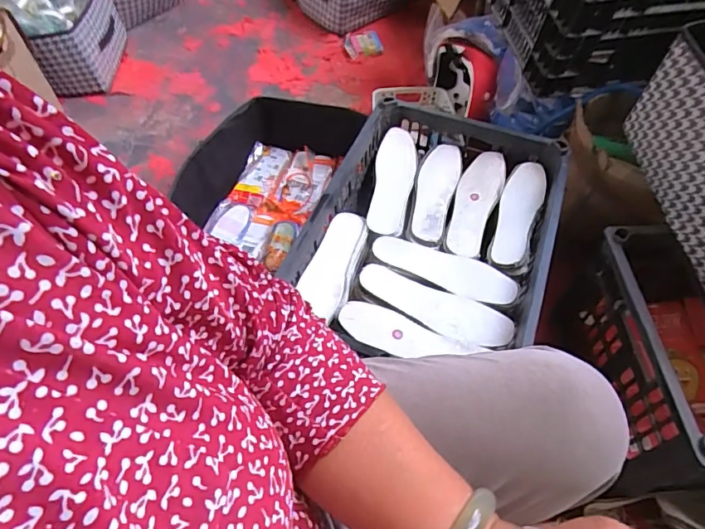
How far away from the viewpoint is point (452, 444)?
1.250ft

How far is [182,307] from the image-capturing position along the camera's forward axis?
0.754ft

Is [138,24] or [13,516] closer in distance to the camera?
[13,516]

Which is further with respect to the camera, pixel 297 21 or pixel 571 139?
pixel 297 21

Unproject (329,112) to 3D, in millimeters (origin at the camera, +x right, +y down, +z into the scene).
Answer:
(-48, -324, 1018)

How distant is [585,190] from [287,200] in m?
0.59

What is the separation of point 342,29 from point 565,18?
1.01 meters

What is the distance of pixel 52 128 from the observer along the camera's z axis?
18.0 cm

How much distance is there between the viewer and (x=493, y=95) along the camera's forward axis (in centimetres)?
103.4

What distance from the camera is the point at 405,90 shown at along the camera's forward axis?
1.22 m

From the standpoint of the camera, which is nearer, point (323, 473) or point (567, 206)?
point (323, 473)

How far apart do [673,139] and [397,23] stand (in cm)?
107.3

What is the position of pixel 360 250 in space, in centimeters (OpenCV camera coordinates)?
(1.3, -2.2, 76.2)

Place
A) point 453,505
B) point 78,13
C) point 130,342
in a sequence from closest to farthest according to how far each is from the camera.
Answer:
point 130,342 < point 453,505 < point 78,13

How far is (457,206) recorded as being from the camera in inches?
32.28

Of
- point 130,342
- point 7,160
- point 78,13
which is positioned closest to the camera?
point 7,160

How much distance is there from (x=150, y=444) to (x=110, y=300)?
0.06 metres

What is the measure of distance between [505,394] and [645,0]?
70.1 cm

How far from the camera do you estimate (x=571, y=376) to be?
15.12 inches

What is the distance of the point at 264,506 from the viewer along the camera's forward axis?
223 mm

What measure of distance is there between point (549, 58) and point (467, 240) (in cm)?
34.6

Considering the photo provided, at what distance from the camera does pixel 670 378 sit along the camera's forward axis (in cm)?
60.8

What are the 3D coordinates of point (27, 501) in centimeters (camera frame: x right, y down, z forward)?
(-9.7, 7.1, 14.4)
